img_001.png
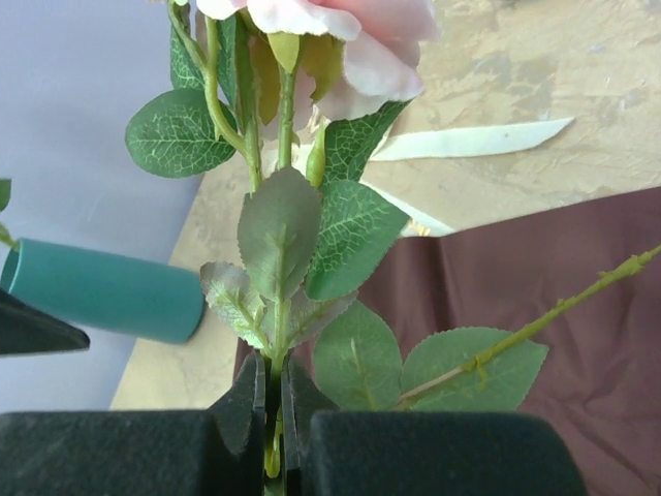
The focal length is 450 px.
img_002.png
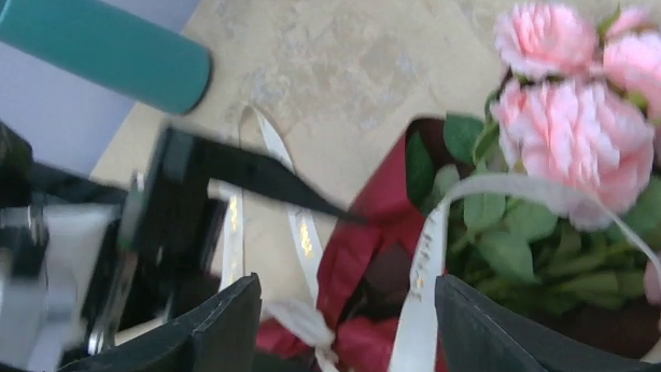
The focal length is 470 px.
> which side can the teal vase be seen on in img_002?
left
